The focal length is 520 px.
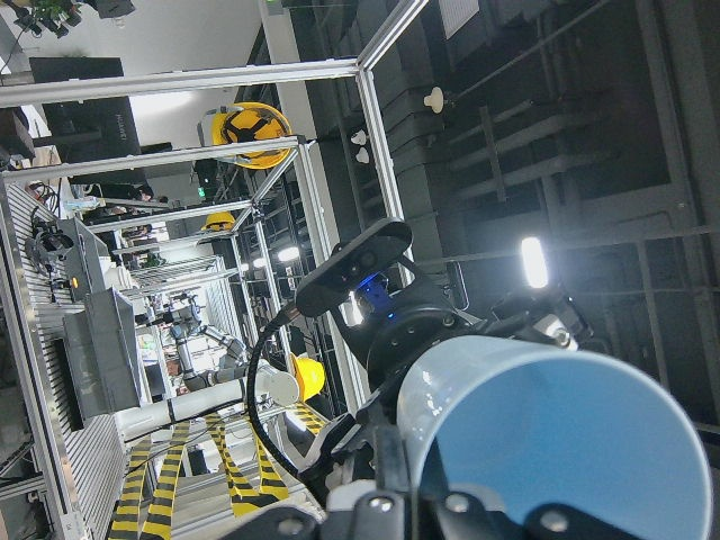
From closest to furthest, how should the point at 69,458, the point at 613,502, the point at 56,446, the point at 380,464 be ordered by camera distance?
the point at 380,464, the point at 613,502, the point at 56,446, the point at 69,458

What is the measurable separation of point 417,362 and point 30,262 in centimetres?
172.1

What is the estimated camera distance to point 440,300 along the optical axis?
32.1 cm

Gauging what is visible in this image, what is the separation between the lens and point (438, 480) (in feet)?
0.413

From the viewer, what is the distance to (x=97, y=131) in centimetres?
192.3

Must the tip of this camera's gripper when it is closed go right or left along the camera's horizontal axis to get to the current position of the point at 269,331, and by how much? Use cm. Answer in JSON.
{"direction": "left", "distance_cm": 7.8}

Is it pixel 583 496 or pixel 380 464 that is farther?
pixel 583 496

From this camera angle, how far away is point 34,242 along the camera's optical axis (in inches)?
62.80

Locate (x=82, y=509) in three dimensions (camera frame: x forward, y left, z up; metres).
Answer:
(1.522, 0.821, -0.694)

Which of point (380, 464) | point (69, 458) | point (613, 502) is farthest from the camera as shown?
point (69, 458)

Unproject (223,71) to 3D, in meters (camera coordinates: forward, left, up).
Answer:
(1.106, 0.296, 0.426)

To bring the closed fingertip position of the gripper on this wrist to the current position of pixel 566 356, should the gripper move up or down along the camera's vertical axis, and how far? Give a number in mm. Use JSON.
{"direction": "up", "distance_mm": 35}

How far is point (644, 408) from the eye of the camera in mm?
148

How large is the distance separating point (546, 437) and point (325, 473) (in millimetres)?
103

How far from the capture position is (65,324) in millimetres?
1617

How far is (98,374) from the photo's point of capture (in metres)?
1.638

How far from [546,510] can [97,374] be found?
178.2 cm

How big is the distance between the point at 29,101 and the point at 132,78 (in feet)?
0.631

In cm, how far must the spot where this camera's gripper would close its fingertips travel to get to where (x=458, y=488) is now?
3.2

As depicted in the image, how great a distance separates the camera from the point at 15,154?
5.456 feet

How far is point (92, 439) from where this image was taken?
1.863m

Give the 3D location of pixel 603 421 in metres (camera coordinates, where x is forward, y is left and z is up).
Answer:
(0.165, -0.076, -0.047)

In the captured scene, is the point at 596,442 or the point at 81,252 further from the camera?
the point at 81,252

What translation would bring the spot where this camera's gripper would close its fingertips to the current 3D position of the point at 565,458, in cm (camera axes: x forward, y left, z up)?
(2.2, -5.8, -0.8)

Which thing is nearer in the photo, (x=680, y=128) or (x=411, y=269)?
(x=411, y=269)

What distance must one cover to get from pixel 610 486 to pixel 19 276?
1624mm

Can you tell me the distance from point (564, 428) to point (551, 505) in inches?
3.29
